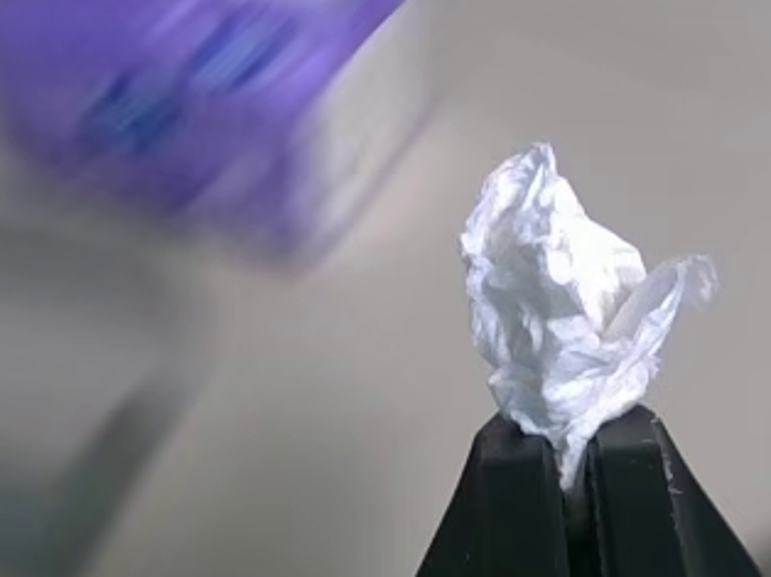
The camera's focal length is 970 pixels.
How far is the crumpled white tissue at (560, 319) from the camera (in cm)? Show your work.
Actual size ≈ 2.8 cm
Edges: (462, 249), (647, 382)
Apparent size = √((647 − 462)² + (382 − 249)²) = 228 px
Depth = focal length × actual size ÷ apparent size = 970 × 2.8 ÷ 228 = 11.9 cm
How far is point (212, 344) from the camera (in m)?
0.30
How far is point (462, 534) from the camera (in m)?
0.10
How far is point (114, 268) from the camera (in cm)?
32.2
